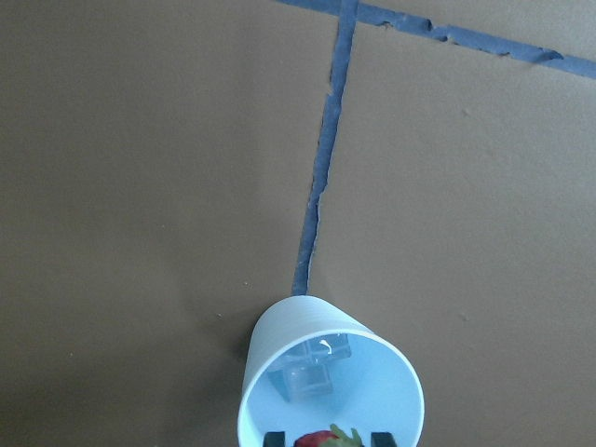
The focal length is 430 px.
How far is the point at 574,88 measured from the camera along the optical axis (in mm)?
261

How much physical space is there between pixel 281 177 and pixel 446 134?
100 millimetres

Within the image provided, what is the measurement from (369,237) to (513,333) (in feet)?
0.384

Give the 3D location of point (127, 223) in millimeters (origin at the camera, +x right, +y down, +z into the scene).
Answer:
(-91, -2, 231)

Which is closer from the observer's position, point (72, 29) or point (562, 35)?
point (72, 29)

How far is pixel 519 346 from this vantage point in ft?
0.914

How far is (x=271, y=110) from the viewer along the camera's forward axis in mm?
235

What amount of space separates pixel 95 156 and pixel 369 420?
190mm

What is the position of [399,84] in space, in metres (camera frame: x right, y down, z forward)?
(0.057, -0.080, 0.244)

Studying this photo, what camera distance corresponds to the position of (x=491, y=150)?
0.258m

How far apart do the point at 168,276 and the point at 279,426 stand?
98 mm

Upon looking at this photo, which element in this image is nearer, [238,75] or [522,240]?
[238,75]

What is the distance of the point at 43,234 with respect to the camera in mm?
225

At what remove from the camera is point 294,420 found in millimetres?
225

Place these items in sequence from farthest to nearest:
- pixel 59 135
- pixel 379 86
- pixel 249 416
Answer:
1. pixel 379 86
2. pixel 59 135
3. pixel 249 416

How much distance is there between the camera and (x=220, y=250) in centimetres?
24.0

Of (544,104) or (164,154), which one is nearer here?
(164,154)

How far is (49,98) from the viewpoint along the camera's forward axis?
0.217 metres

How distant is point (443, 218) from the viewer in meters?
0.259

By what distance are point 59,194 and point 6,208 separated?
0.087 ft

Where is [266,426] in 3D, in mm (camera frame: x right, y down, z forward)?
(-15, 98, 212)

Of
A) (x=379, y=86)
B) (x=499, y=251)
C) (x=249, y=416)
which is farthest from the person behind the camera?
(x=499, y=251)

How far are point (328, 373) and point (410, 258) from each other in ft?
0.271
